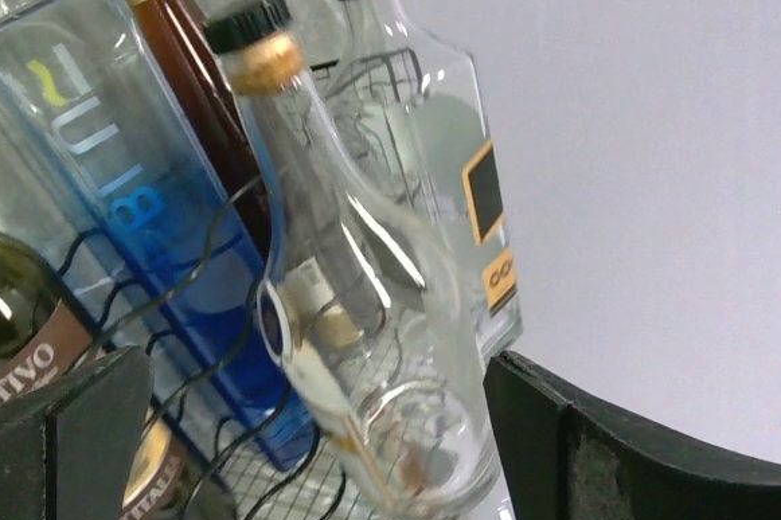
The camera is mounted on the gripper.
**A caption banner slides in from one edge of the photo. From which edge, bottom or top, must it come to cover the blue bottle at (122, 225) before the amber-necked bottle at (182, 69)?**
bottom

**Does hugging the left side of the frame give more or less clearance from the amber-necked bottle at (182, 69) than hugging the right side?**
less

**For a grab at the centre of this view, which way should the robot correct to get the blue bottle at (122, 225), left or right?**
left

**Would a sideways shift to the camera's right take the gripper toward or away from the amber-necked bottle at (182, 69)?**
away from

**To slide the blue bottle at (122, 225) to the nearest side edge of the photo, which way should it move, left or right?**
left

